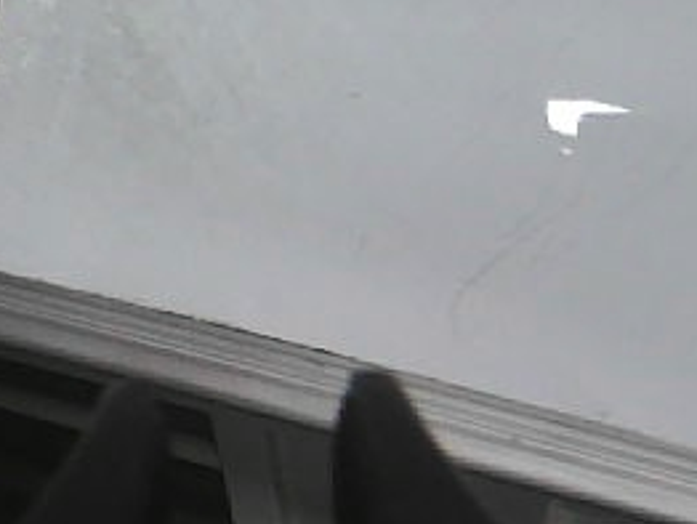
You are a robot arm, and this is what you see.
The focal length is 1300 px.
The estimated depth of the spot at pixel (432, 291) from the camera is 0.338 metres.
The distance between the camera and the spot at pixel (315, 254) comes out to 0.345 metres.
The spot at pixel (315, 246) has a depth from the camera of 0.345 metres.
